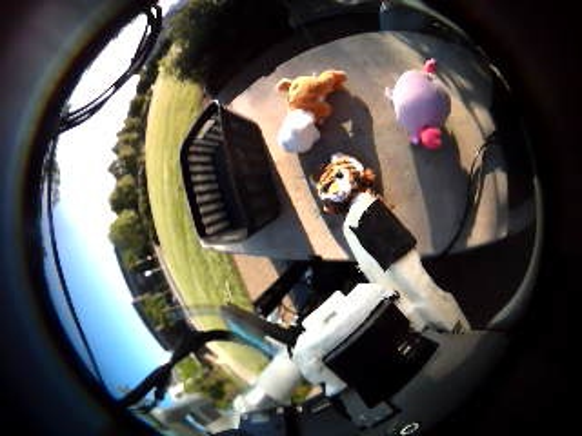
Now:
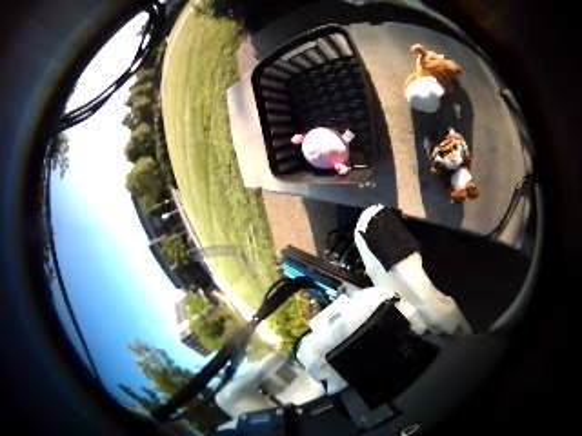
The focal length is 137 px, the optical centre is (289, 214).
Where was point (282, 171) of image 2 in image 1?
[209, 234]
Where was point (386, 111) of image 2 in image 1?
[278, 165]
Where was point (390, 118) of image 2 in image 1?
[282, 171]
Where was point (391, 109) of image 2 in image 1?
[282, 161]
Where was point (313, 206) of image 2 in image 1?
[278, 257]
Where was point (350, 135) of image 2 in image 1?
hidden
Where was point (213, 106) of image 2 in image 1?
hidden
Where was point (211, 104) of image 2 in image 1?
hidden
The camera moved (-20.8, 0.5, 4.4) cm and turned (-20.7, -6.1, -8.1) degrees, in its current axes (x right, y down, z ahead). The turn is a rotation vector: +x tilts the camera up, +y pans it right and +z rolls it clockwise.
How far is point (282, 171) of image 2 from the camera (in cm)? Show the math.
Match in image 1: (209, 234)
Lens distortion: too large to triangulate
Estimated depth ≈ 42.9 cm
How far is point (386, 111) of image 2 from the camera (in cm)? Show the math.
Match in image 1: (278, 165)
Lens distortion: too large to triangulate
Estimated depth ≈ 24.0 cm
